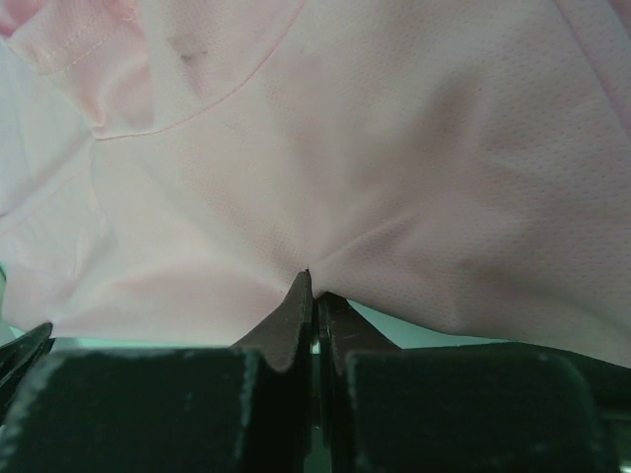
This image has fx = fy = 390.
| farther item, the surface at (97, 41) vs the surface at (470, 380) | The surface at (97, 41) |
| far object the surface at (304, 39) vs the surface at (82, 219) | The surface at (82, 219) |
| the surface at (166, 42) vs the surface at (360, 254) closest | The surface at (360, 254) |
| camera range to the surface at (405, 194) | 0.12 m |
